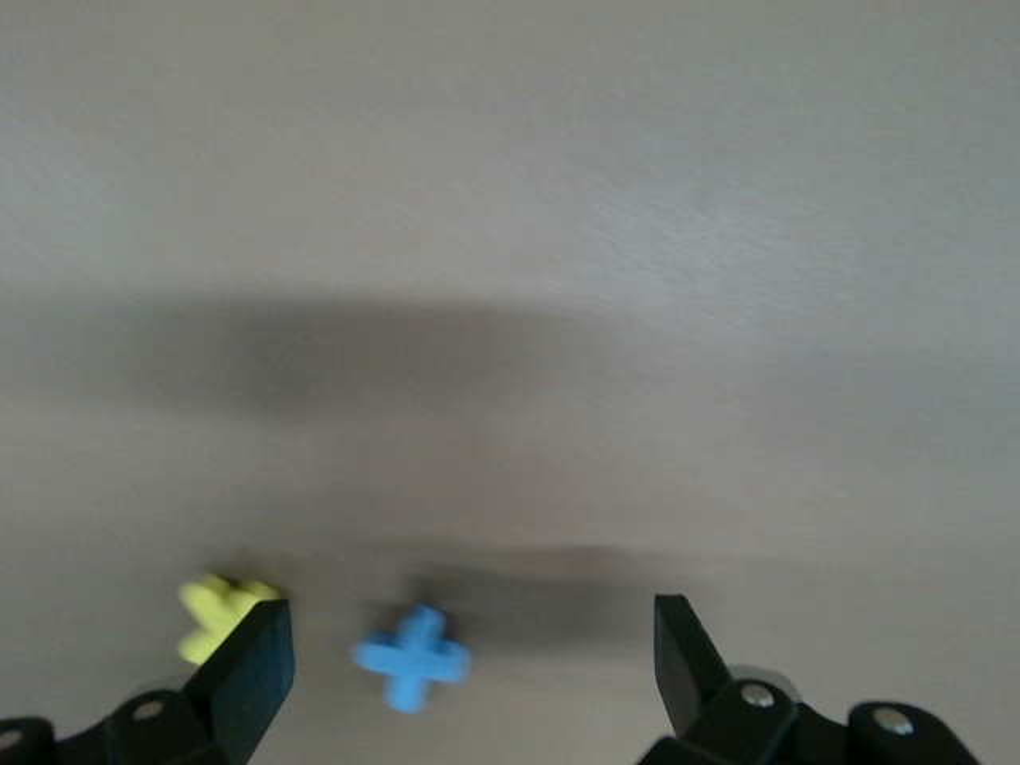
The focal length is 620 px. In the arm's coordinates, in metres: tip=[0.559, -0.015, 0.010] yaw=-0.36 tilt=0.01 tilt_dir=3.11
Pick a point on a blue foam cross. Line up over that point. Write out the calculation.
Blue foam cross: at (413, 659)
Going straight down, the gripper lands at: (476, 582)
Gap right in the image ≈ -0.018 m
Gap up in the image ≈ -0.020 m
Image right, in the arm's axes = (cos(yaw), sin(yaw)) = (cos(-0.36), sin(-0.36)) = (0.936, -0.352)
Image up, in the arm's axes = (-sin(yaw), cos(yaw)) = (0.352, 0.936)
Move = gap right × image right + gap up × image up = -0.018 × (0.936, -0.352) + (-0.020) × (0.352, 0.936) = (-0.024, -0.012) m
Goal = tip + move = (0.559, -0.015) + (-0.024, -0.012) = (0.535, -0.027) m
Length of the move = √((-0.024)² + (-0.012)²) = 0.027 m
Lined up to begin with (within 0.02 m)? 0.027 ≥ 0.02, so no
